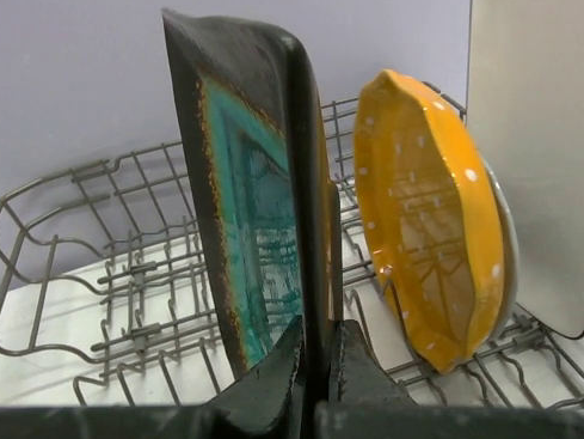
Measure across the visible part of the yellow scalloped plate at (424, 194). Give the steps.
Physical size: about 17.0 cm
Opposite edges: (385, 70), (471, 354)
Apparent size = sqrt((471 - 385)^2 + (354 - 70)^2) = 297 px
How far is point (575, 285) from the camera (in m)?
0.298
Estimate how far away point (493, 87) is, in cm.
34.0
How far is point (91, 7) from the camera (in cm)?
37.1
